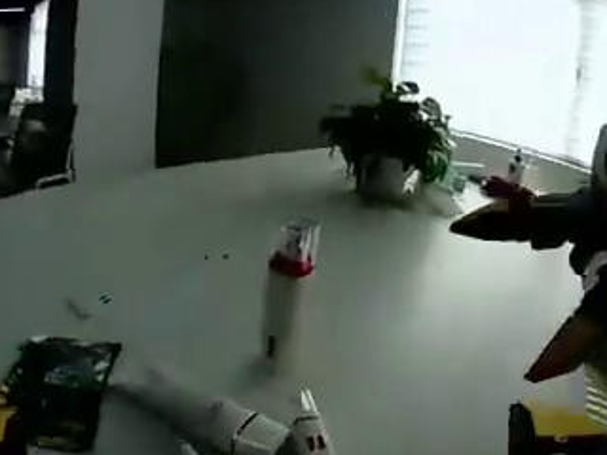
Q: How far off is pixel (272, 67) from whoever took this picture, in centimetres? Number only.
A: 303.5
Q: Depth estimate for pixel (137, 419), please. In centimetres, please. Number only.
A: 31.3
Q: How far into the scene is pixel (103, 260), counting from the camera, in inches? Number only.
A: 23.0
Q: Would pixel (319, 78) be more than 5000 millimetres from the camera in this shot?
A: No.
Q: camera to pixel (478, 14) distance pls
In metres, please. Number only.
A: 2.132
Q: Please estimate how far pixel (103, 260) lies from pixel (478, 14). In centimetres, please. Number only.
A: 255.8
